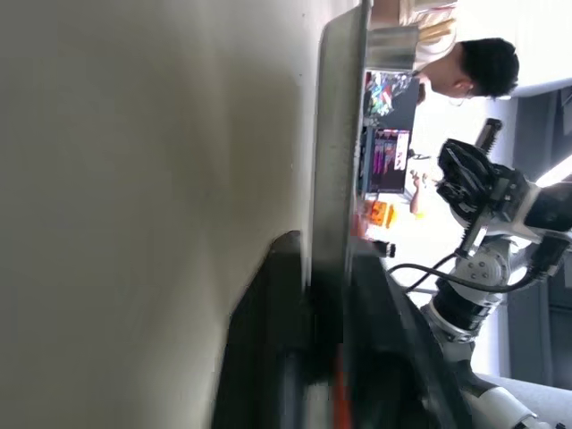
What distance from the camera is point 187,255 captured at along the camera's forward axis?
99mm

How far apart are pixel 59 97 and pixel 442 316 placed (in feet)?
1.54

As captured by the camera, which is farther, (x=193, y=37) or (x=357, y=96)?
(x=193, y=37)

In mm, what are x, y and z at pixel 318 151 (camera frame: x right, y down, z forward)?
(6, -12, 68)

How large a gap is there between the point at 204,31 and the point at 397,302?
86mm

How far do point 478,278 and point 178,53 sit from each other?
1.400ft

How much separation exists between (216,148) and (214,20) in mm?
37

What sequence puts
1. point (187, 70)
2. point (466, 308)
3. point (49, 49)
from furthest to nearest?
point (466, 308) → point (187, 70) → point (49, 49)

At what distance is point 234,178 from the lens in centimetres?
12.0

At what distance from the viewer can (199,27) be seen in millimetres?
95

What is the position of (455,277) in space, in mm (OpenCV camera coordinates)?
(207, 76, 428)

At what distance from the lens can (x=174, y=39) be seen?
8.7 centimetres

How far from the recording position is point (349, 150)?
64 mm

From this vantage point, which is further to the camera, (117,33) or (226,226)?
(226,226)

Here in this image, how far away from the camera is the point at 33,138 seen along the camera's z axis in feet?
0.20

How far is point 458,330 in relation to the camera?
43.1cm

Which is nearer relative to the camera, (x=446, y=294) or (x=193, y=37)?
(x=193, y=37)

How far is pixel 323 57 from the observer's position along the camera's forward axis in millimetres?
67

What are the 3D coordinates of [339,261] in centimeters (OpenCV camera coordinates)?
(1.0, 0.9, 6.6)

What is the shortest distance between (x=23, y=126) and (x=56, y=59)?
14mm

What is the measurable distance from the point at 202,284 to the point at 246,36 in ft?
0.28

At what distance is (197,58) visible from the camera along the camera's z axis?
9.6cm

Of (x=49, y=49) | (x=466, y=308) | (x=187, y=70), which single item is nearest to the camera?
(x=49, y=49)
